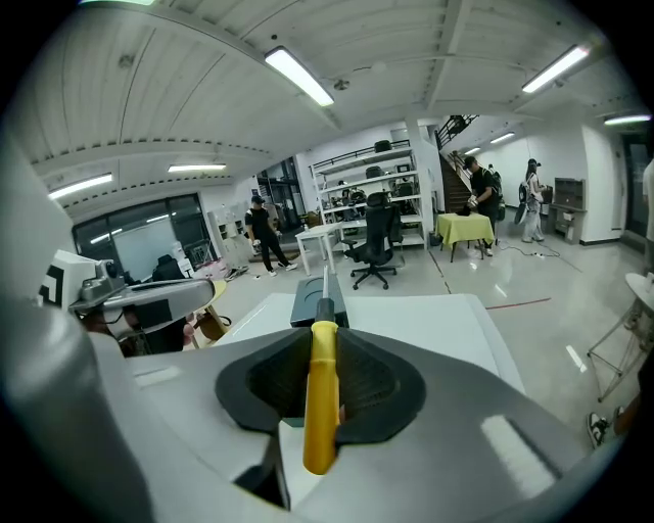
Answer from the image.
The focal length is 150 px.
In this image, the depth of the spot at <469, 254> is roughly 2.00 metres.
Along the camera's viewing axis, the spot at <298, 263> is 3.54 metres out.
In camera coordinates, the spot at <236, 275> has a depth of 3.71 metres.
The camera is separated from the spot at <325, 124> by 2.75 metres.
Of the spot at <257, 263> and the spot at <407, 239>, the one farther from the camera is the spot at <257, 263>.
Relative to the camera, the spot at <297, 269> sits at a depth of 3.18 metres.
